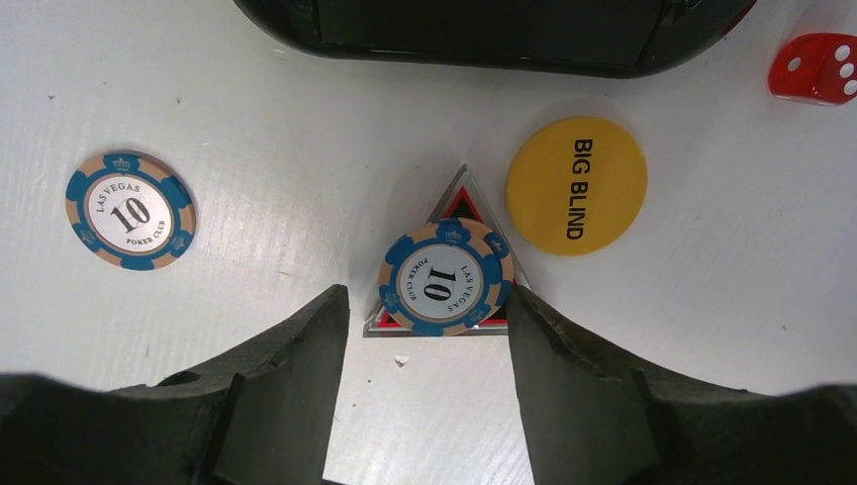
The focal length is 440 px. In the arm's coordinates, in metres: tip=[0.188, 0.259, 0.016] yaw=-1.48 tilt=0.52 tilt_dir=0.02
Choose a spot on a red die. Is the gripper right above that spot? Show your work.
Red die: at (814, 76)
Spot straight below the gripper: (427, 291)
Gap right in the picture ≈ 0.113 m
Gap up in the picture ≈ 0.070 m
Picture right, in the arm's axes = (cos(yaw), sin(yaw)) = (cos(-1.48), sin(-1.48)) = (0.091, -0.996)
Picture up, in the arm's axes = (-sin(yaw), cos(yaw)) = (0.996, 0.091)
Move = gap right * picture right + gap up * picture up = 0.113 * (0.091, -0.996) + 0.070 * (0.996, 0.091) = (0.080, -0.106) m
Goal = tip + move = (0.188, 0.259) + (0.080, -0.106) = (0.268, 0.153) m
Distance to move = sqrt(0.080^2 + (-0.106)^2) = 0.133 m
Lined up (within 0.02 m)? 0.133 >= 0.02, so no
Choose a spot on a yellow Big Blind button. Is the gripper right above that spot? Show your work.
Yellow Big Blind button: at (578, 177)
Spot straight below the gripper: (427, 291)
Gap right in the picture ≈ 0.051 m
Gap up in the picture ≈ 0.039 m
Picture right, in the arm's axes = (cos(yaw), sin(yaw)) = (cos(-1.48), sin(-1.48)) = (0.091, -0.996)
Picture up, in the arm's axes = (-sin(yaw), cos(yaw)) = (0.996, 0.091)
Move = gap right * picture right + gap up * picture up = 0.051 * (0.091, -0.996) + 0.039 * (0.996, 0.091) = (0.043, -0.047) m
Goal = tip + move = (0.188, 0.259) + (0.043, -0.047) = (0.231, 0.212) m
Distance to move = sqrt(0.043^2 + (-0.047)^2) = 0.064 m
Lined up (within 0.02 m)? 0.064 >= 0.02, so no
